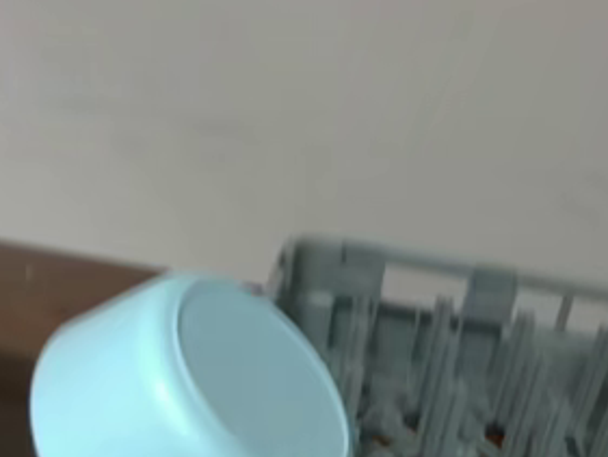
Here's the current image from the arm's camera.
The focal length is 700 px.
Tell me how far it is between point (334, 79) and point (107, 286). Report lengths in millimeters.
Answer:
The distance is about 259mm.
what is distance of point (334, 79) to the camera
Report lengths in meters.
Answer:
The camera is 0.578m from point (334, 79).
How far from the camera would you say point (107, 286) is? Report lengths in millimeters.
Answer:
I'd say 604mm.
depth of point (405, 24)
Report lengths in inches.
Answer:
Its depth is about 22.0in.
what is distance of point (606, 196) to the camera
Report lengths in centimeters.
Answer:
About 57.6cm from the camera.
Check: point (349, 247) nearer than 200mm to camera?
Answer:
no
